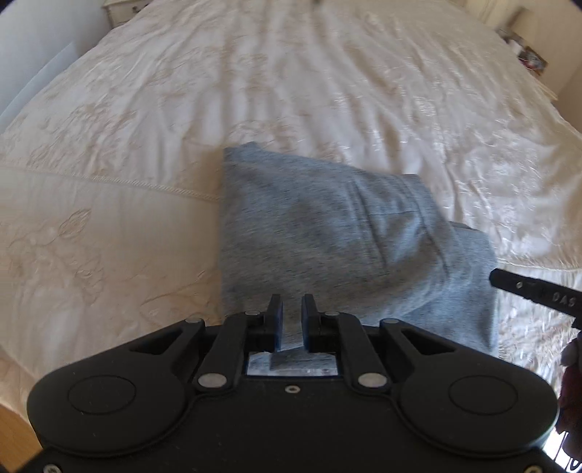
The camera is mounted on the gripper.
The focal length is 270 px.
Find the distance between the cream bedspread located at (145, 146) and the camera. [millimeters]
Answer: 322 millimeters.
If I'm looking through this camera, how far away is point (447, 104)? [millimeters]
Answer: 465 millimeters.
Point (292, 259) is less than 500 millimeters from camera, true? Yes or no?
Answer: Yes.
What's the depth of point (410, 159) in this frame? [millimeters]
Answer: 371 millimeters.
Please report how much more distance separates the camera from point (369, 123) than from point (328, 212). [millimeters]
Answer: 114 millimeters.
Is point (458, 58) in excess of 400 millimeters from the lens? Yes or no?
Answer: Yes.
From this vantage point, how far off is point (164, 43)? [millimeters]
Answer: 447 millimeters.
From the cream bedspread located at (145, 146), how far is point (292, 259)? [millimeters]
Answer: 264 millimeters.
